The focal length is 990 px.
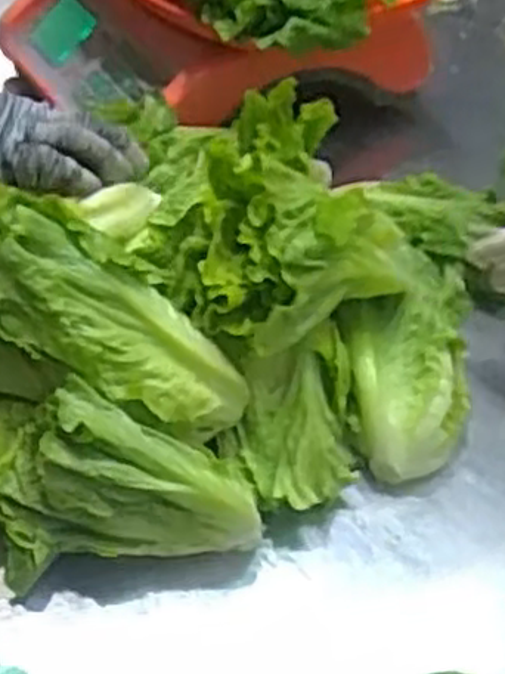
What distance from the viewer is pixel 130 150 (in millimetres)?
621

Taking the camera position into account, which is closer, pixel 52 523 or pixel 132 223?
pixel 52 523

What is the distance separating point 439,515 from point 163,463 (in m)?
0.186

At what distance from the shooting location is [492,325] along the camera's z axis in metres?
0.735

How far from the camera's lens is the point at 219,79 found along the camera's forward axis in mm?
762

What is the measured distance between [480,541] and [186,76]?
0.395 metres

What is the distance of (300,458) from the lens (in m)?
0.568

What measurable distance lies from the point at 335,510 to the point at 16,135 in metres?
0.289

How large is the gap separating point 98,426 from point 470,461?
255 millimetres

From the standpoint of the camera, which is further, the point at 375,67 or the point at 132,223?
the point at 375,67

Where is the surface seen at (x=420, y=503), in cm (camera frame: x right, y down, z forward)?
(10.1, 10.1, 61.0)

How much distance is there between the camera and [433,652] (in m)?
0.554

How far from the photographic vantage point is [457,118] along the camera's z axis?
1.018 meters

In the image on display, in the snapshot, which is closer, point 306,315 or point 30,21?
point 306,315

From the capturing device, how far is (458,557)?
0.585m

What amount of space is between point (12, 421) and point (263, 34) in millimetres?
339

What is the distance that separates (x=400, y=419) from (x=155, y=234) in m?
0.182

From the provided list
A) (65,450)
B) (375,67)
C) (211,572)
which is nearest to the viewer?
(65,450)

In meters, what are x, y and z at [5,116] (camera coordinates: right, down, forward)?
(-0.145, -0.128, 0.593)

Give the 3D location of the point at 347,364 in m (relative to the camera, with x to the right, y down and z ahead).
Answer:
(0.056, 0.018, 0.609)

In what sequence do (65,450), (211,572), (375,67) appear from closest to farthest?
(65,450), (211,572), (375,67)

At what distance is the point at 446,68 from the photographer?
1.007 metres

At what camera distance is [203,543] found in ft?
1.763
